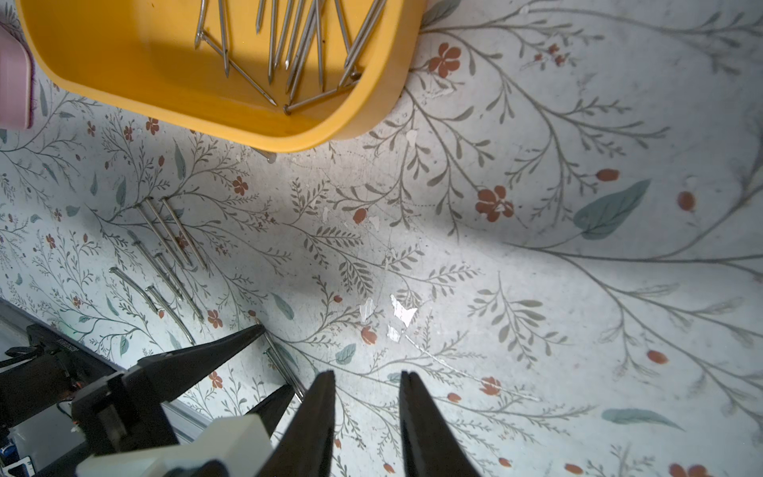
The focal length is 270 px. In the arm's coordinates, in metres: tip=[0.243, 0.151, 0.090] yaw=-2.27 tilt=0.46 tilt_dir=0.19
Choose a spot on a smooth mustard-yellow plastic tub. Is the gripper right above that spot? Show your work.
Smooth mustard-yellow plastic tub: pixel (115, 50)
Where the gripper would land: (419, 294)
Offset right in the image ≈ -0.225 m
Offset up in the image ≈ 0.154 m
Image right, in the arm's axes = (cos(yaw), sin(yaw)) = (cos(-2.27), sin(-2.27)) = (-0.644, -0.765)
Image up, in the arm's axes = (-sin(yaw), cos(yaw)) = (0.765, -0.644)
Move = offset right · image right + offset up · image up = -0.225 · (-0.644, -0.765) + 0.154 · (0.765, -0.644) = (0.263, 0.073) m
Target = tip + move = (0.243, 0.151) + (0.263, 0.073) = (0.506, 0.224) m
Distance to move = √(0.263² + 0.073²) = 0.273 m
Lined up (within 0.02 m)? 0.273 ≥ 0.02, so no
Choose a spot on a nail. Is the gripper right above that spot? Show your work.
Nail: pixel (163, 199)
Where the gripper would land: (419, 294)
Offset right in the image ≈ -0.236 m
Offset up in the image ≈ 0.050 m
Image right, in the arm's axes = (cos(yaw), sin(yaw)) = (cos(-2.27), sin(-2.27)) = (-0.644, -0.765)
Image up, in the arm's axes = (-sin(yaw), cos(yaw)) = (0.765, -0.644)
Move = offset right · image right + offset up · image up = -0.236 · (-0.644, -0.765) + 0.050 · (0.765, -0.644) = (0.190, 0.148) m
Target = tip + move = (0.243, 0.151) + (0.190, 0.148) = (0.433, 0.299) m
Distance to move = √(0.190² + 0.148²) = 0.241 m
Lined up (within 0.02 m)? 0.241 ≥ 0.02, so no
